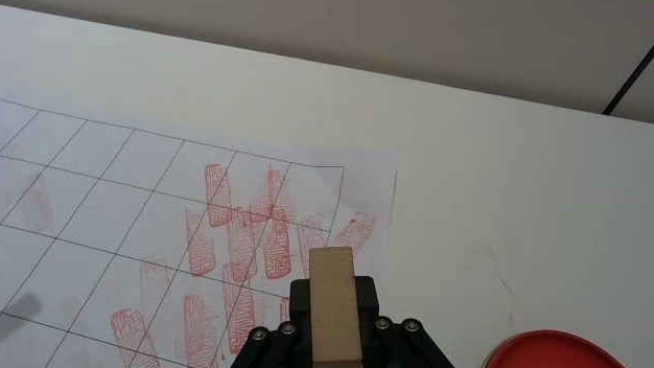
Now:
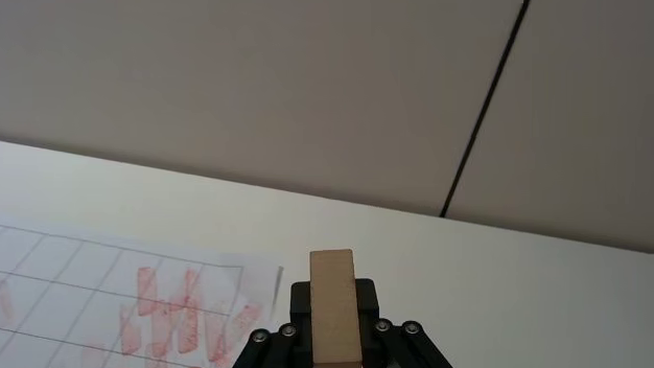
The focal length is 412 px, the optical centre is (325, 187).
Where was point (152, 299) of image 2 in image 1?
[225, 206]
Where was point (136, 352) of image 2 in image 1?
[210, 274]
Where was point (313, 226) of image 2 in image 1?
[433, 120]
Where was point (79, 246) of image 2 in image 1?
[130, 135]
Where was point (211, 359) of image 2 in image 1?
hidden
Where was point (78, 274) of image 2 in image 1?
[130, 170]
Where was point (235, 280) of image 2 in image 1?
[335, 186]
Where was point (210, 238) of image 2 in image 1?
[297, 131]
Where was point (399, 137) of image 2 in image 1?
out of view
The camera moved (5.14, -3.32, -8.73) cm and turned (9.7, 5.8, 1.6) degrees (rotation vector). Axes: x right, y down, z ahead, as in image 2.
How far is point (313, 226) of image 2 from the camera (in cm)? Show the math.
Match in image 1: (433, 120)
Lens distortion: small
Corrected for the turn = (433, 120) rotated by (-9.7, -5.8, -1.6) degrees = (387, 189)
Parallax in x = 387 - 313 = 74 px
Pixels from centre = 387 - 325 = 62 px
Depth = (focal length · move right - pixels from centre · move ahead) / parallax = (412 · 5.14 - 62 · (-8.73)) / 74 = (2117.68 - (-541.26)) / 74 = 2658.94 / 74 = 35.9 cm
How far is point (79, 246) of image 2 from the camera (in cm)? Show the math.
Match in image 1: (130, 135)
Lens distortion: small
Corrected for the turn = (130, 135) rotated by (-9.7, -5.8, -1.6) degrees = (77, 210)
Parallax in y = 210 - 246 = -36 px
Pixels from centre = 210 - 187 = 23 px
Depth = (focal length · move down - pixels from centre · move ahead) / parallax = (412 · (-3.32) - 23 · (-8.73)) / (-36) = (-1367.84 - (-200.79)) / (-36) = -1167.05 / (-36) = 32.4 cm
